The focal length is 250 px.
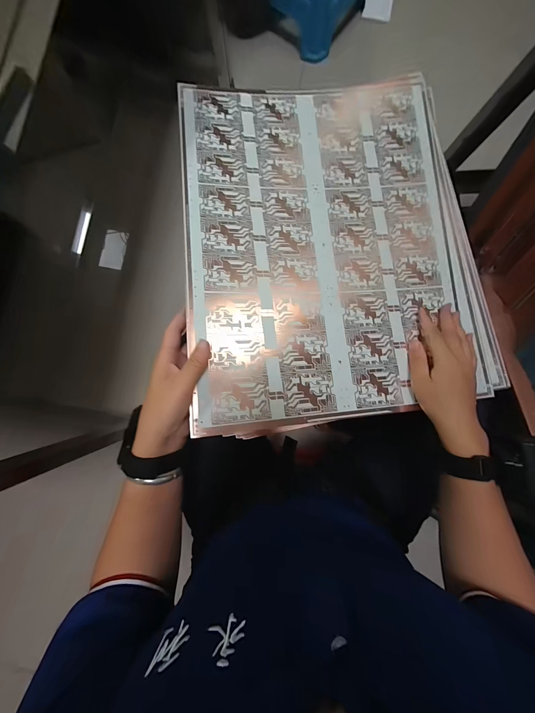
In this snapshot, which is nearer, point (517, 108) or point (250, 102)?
point (250, 102)

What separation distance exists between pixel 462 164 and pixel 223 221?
66.6 centimetres

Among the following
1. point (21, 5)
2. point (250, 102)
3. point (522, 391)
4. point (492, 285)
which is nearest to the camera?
point (21, 5)

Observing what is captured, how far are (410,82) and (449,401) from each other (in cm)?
48.3

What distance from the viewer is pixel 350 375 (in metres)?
0.333

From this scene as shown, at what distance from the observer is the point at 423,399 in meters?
0.324

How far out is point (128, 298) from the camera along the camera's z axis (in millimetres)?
961

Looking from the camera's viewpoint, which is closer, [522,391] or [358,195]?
[358,195]

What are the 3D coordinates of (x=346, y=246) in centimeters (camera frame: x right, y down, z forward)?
(11.3, -15.7, 36.3)

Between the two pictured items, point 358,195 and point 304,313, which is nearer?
point 304,313

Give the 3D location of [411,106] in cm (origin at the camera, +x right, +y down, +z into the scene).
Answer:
(21.8, -37.9, 38.7)

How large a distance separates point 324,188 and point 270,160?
8.8cm

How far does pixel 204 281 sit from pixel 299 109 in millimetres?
318

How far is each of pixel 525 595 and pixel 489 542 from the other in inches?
1.80

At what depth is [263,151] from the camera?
1.215 feet

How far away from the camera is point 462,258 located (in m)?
0.373

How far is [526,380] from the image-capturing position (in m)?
0.507

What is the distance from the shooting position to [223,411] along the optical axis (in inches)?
11.19

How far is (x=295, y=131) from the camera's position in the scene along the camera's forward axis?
0.382 meters

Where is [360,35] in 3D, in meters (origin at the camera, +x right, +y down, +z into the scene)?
(0.325, -1.125, 0.894)

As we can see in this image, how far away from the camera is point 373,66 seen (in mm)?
833

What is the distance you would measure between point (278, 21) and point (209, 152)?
3.559 feet

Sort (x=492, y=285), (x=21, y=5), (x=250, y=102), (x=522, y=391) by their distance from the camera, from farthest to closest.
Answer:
(x=492, y=285) > (x=522, y=391) > (x=250, y=102) > (x=21, y=5)
